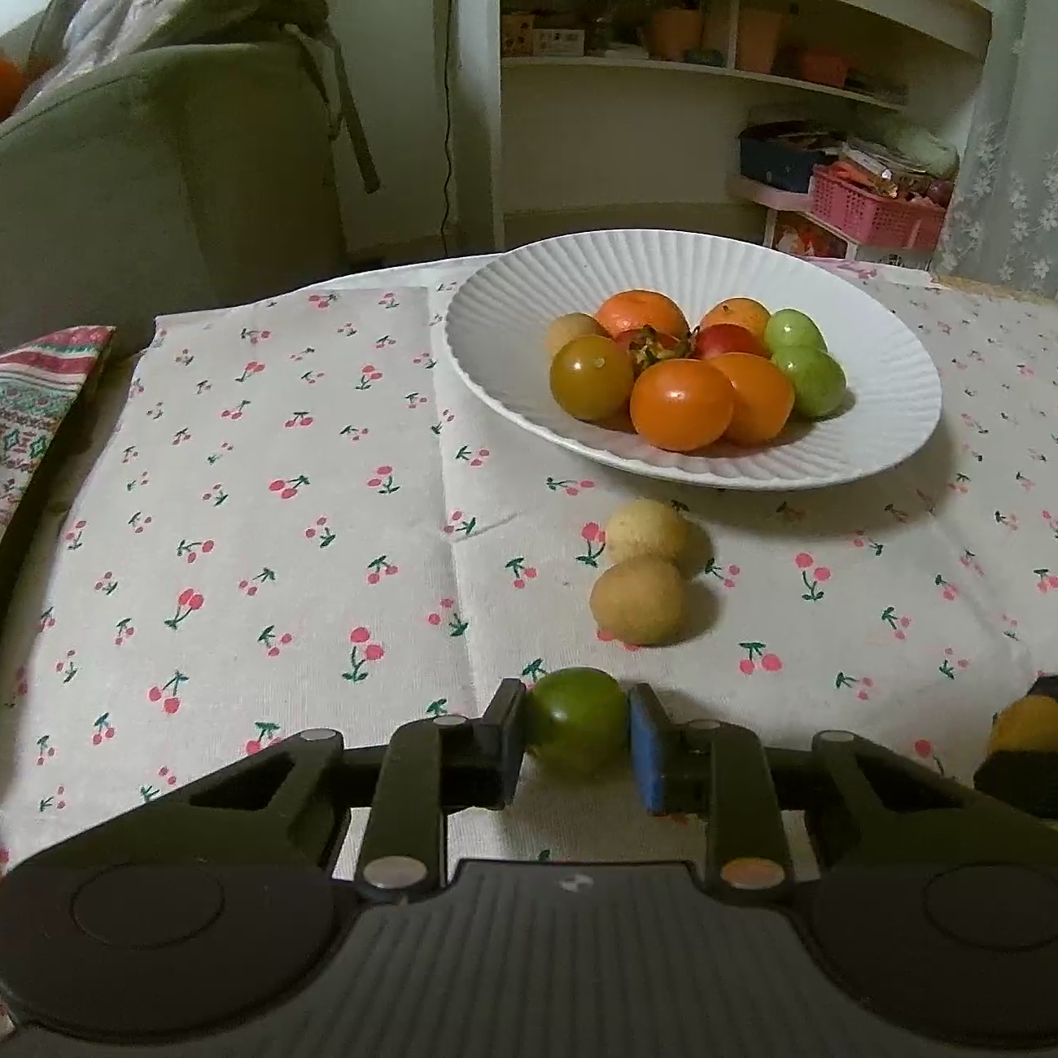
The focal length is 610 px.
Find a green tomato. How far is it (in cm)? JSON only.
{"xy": [578, 729], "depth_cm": 13.7}
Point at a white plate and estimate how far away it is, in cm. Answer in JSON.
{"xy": [879, 326], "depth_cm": 24.8}
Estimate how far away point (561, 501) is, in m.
0.217
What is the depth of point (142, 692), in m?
0.161
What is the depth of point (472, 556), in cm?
20.2
